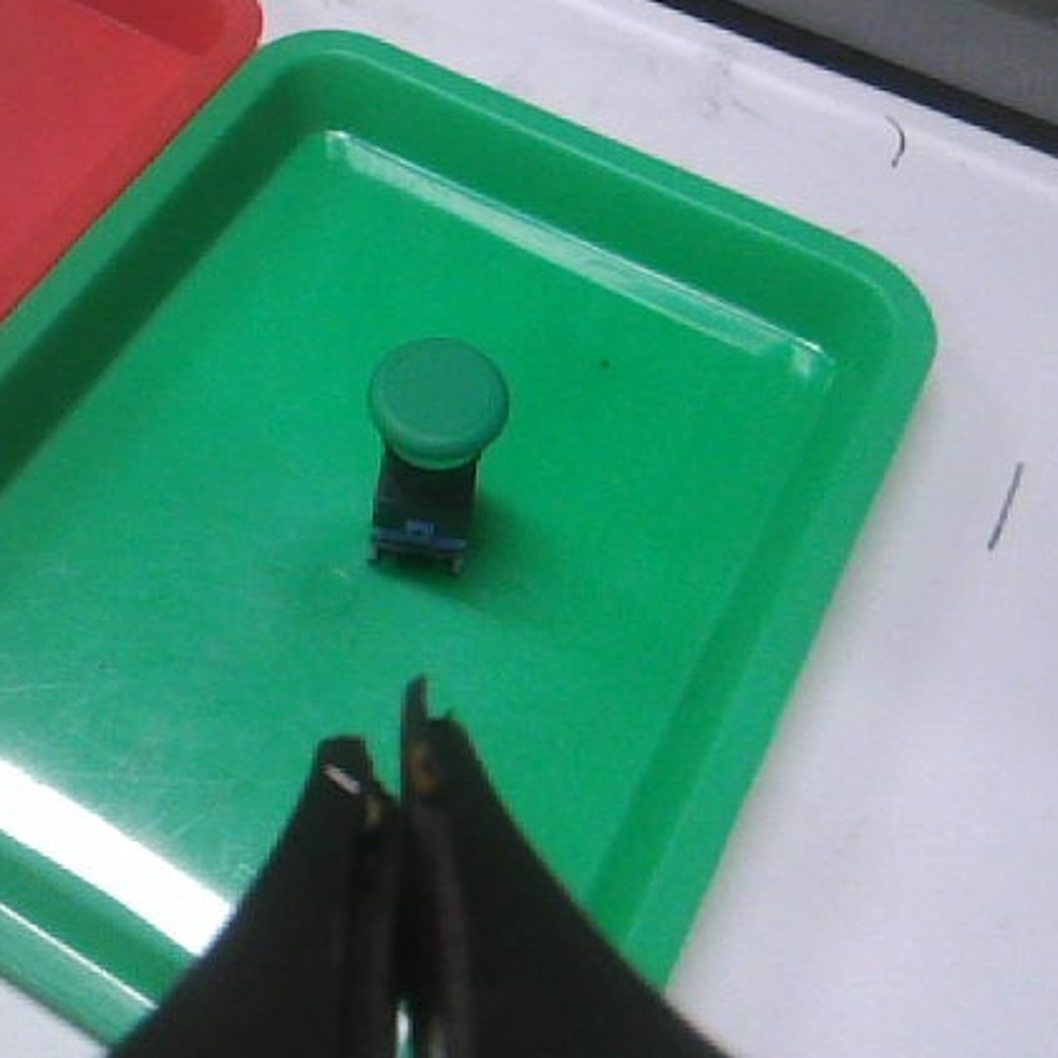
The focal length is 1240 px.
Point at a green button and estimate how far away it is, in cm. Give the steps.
Location: (439, 399)
Edges: (371, 403), (507, 403)
Apparent size = 507 - 371 = 136 px
Actual size ~ 3.6 cm
Distance = focal length * actual size / apparent size = 1240 * 3.6 / 136 = 32.8 cm
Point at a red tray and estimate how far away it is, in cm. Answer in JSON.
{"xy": [3, 64], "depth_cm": 48.4}
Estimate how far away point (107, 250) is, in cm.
40.8
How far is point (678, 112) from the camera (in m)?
0.49
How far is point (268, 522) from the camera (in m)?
0.39
